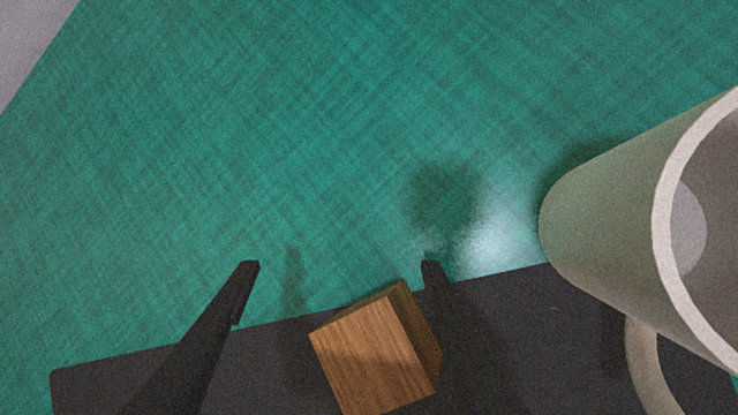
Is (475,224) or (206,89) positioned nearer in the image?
(475,224)

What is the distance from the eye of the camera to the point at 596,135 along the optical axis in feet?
0.510

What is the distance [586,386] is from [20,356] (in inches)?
17.08

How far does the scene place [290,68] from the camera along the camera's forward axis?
210 millimetres

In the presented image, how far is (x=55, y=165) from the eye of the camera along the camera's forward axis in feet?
0.903

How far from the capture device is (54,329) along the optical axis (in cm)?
26.5

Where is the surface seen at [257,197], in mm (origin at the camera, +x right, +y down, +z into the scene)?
(-75, -7, 212)

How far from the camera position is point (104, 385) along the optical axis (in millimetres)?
244

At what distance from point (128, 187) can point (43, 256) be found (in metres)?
0.115

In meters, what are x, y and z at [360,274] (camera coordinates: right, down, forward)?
(-0.005, 0.041, 0.188)

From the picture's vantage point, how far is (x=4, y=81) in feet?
1.275

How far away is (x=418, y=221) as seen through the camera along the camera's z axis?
17.9cm

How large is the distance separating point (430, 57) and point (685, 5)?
0.390ft

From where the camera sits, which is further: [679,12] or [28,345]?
[28,345]

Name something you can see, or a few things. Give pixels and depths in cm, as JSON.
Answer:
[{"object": "block", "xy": [378, 353], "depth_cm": 13.7}, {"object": "mug", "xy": [633, 240], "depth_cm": 7.0}]

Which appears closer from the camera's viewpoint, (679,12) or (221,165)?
(679,12)

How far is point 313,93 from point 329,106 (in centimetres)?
1.5

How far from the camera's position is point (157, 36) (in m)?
0.247
